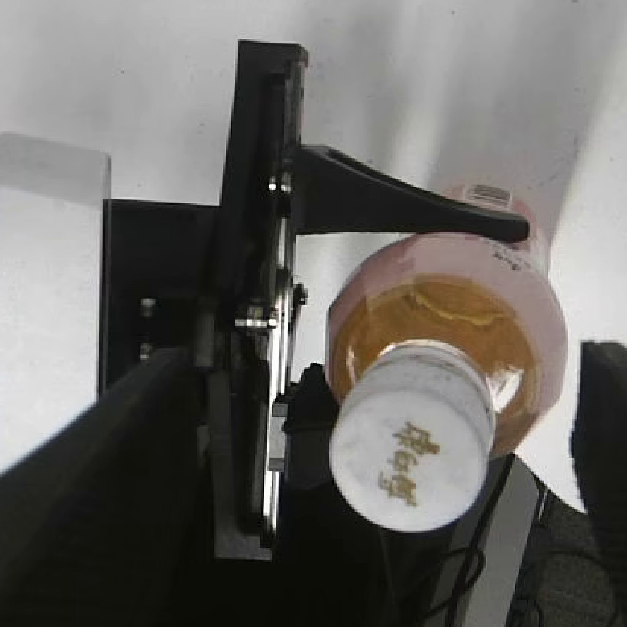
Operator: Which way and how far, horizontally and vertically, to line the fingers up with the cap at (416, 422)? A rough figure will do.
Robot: To center the cap at (416, 422) on the tool axis, the gripper moves 5 mm right and 9 mm down.
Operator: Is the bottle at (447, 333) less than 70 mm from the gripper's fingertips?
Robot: Yes.
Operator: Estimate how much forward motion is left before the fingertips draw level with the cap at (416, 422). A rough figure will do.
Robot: Ignoring sideways offset, the cap at (416, 422) is ahead of the fingertips along the approach axis by 6 mm.
